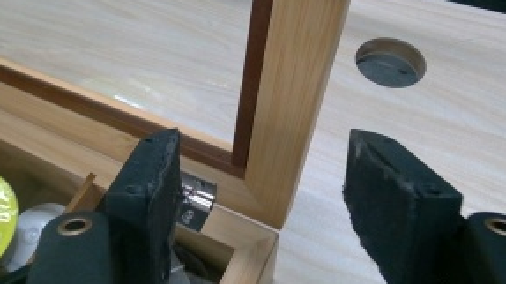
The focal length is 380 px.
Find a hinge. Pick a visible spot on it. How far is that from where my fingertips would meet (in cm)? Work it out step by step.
Where the fingertips would meet: at (260, 154), depth ≈ 11.2 cm
Hinge: at (198, 189), depth ≈ 15.3 cm
Ahead = object depth − fingertip depth = 15.3 − 11.2 = 4.1 cm
Right of the fingertips ≈ -2.2 cm
Down from the fingertips ≈ 1.6 cm
Distance = √(ahead² + right² + down²) = √(4.1² + (-2.2)² + 1.6²) = 4.9 cm
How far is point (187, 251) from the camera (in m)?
0.163
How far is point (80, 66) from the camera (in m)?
0.300
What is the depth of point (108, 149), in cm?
16.2
